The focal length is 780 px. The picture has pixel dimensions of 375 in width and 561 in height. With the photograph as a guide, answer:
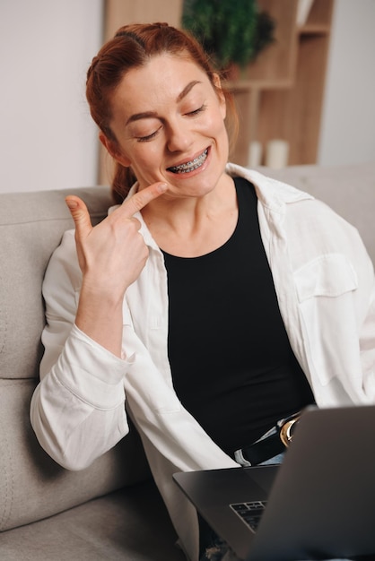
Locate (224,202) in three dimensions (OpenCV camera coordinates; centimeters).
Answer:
(7, -15, 150)

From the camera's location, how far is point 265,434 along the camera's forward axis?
1.39 meters

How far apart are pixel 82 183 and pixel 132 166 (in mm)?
1689

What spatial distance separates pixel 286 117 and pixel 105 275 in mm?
3046

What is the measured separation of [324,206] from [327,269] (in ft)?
0.47

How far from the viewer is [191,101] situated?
4.42 ft

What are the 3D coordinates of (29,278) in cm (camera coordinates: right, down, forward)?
(-28, 0, 141)

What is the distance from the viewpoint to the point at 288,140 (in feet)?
13.5

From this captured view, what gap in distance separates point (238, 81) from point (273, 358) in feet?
8.16

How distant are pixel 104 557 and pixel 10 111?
1914 millimetres

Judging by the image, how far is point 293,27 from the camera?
145 inches

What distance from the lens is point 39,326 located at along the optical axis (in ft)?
4.63

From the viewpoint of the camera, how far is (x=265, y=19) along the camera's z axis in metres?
3.69

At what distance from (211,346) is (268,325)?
0.11m

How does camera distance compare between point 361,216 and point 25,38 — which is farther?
point 25,38

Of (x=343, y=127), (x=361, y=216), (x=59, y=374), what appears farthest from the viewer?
(x=343, y=127)

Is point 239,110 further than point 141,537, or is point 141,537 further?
point 239,110

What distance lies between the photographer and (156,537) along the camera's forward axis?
140 centimetres

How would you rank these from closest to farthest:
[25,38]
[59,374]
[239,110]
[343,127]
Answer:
[59,374] < [25,38] < [239,110] < [343,127]

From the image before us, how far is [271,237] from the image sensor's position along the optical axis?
4.75 feet

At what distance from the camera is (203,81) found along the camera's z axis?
1.40 m

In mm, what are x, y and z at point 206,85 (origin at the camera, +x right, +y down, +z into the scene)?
(35, -351, 1409)
